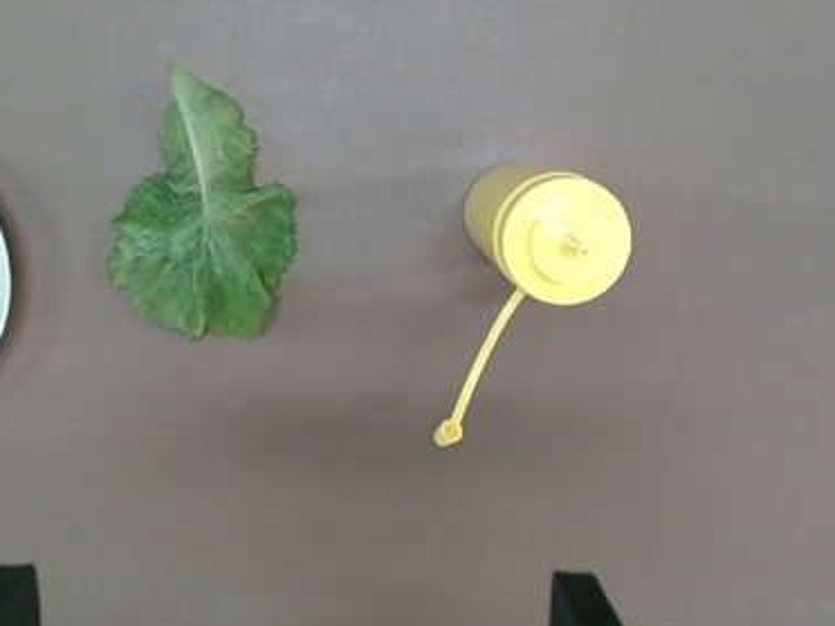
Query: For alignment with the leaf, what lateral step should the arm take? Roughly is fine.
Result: About 9 centimetres to the left, I think.
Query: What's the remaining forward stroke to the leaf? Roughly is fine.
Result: 40 centimetres more.
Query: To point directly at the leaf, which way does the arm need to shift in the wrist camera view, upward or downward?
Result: Looks like up.
